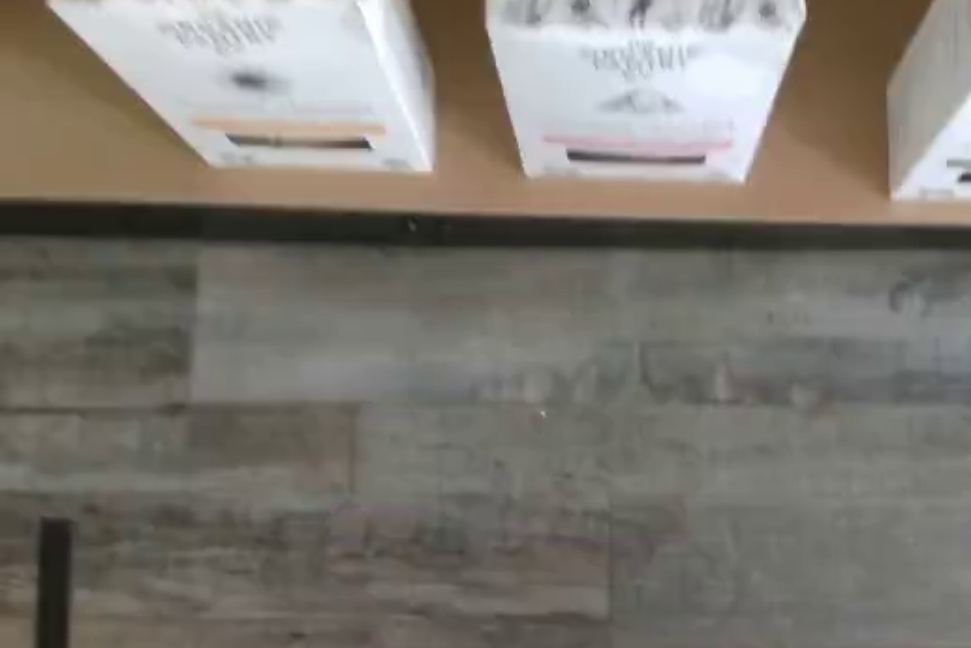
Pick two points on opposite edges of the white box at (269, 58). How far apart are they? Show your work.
Real size ≈ 14.9 cm
Opposite edges: (104, 58), (427, 58)
Apparent size = 427 - 104 = 323 px
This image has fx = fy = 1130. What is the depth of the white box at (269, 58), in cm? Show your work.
Depth = focal length * real size / apparent size = 1130 * 14.9 / 323 = 52.1 cm
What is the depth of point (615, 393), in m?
0.666
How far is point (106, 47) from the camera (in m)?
0.469
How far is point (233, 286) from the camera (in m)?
0.674
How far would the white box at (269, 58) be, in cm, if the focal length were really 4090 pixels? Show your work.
Depth = focal length * real size / apparent size = 4090 * 14.9 / 323 = 188.7 cm
